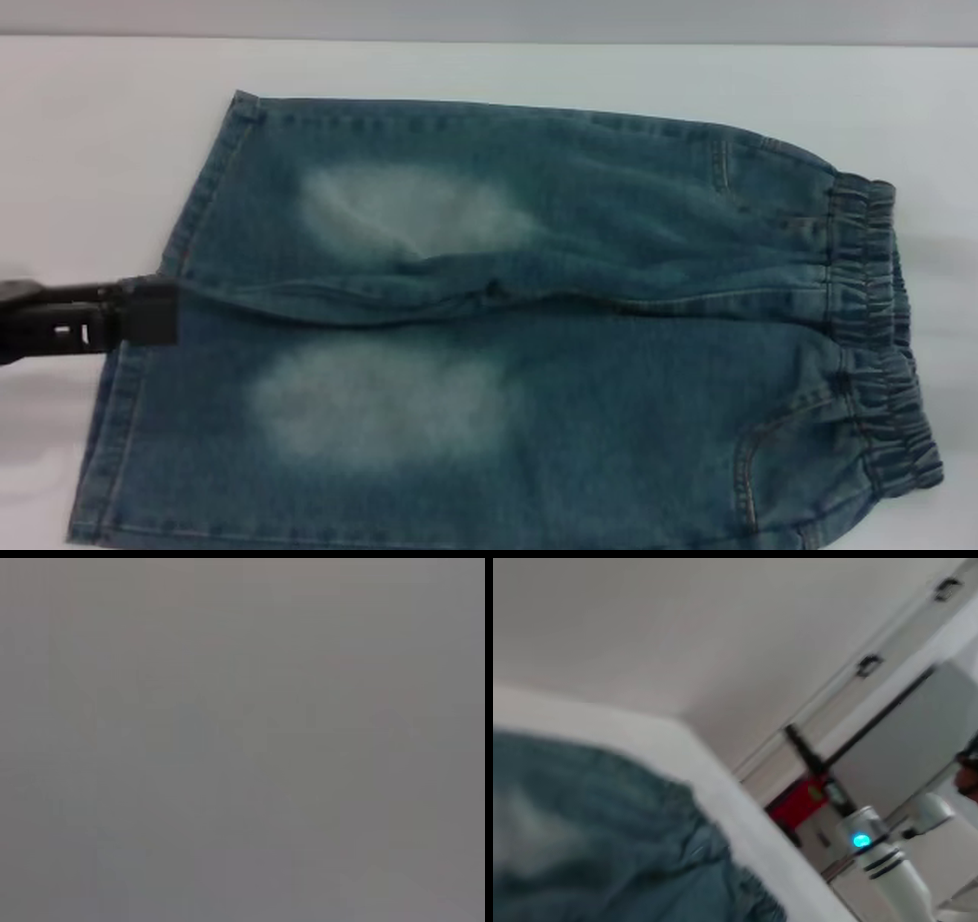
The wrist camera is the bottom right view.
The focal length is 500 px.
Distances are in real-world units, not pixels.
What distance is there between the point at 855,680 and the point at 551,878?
4.480 feet

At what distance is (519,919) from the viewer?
0.917 ft

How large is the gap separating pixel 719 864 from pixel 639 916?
0.560 feet

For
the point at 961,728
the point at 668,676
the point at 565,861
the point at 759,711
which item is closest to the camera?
the point at 565,861

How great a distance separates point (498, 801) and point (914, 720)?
76.11 inches

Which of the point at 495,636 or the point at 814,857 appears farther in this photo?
the point at 814,857

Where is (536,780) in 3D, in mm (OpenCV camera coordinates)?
(-175, 35, 443)

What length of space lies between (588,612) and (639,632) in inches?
3.99

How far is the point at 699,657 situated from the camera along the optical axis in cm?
81.5

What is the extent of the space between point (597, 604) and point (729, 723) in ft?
2.051

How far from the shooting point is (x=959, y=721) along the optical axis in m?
2.050

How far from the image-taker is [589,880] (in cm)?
34.2

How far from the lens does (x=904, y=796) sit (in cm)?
211.5

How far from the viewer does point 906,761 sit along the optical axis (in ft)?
6.899

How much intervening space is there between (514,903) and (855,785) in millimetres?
1974

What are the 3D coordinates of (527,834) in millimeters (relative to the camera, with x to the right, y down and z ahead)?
(-158, 72, 382)

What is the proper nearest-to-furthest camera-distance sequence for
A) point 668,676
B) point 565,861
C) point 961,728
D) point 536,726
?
point 565,861, point 536,726, point 668,676, point 961,728

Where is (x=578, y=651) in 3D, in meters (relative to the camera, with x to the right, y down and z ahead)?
(-0.187, -0.106, 0.600)

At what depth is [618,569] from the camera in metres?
0.541

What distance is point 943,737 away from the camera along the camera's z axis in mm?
2066

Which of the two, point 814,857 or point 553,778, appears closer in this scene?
point 553,778

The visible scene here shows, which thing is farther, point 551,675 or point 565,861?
point 551,675

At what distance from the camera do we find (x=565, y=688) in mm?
641
